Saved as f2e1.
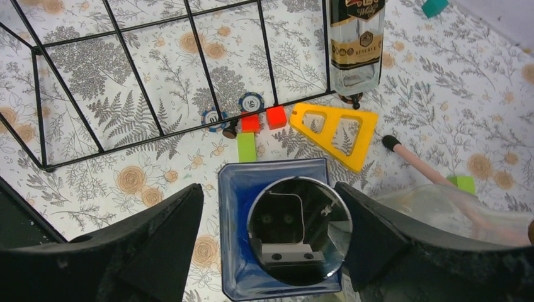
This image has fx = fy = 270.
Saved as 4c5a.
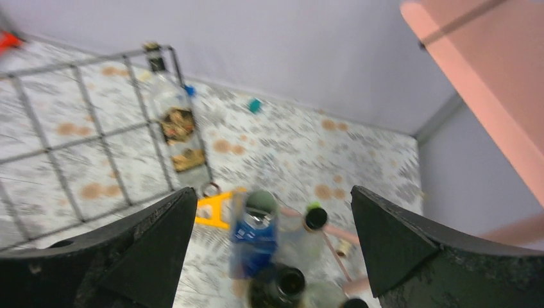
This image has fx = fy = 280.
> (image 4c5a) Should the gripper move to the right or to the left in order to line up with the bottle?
left
